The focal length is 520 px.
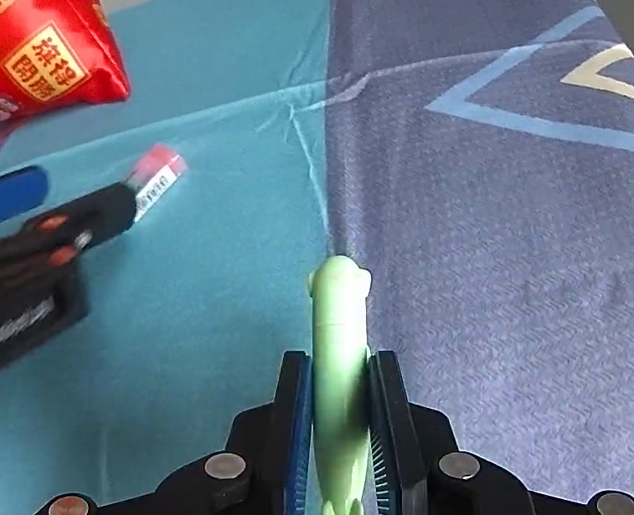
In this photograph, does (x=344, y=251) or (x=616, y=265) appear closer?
(x=616, y=265)

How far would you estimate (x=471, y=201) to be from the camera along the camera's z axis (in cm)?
19.3

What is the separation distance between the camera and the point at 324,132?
23.4 cm

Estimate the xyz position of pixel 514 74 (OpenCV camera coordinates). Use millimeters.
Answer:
(93, -85, 219)

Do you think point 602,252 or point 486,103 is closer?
point 602,252

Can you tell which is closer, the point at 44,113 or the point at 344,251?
the point at 344,251

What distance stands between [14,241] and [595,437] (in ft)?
0.591

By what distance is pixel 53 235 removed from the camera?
138mm

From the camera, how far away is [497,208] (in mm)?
188

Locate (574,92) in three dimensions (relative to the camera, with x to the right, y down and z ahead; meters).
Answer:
(0.116, -0.074, 0.204)

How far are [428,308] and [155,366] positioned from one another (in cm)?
10.9

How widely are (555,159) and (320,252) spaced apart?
0.339 feet

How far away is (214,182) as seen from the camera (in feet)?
0.784

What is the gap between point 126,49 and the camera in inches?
13.47

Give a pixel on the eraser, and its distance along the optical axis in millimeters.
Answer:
(162, 170), 242 millimeters

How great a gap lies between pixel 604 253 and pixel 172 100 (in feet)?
0.792

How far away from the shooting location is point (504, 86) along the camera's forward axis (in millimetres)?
217

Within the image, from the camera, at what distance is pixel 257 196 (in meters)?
0.226
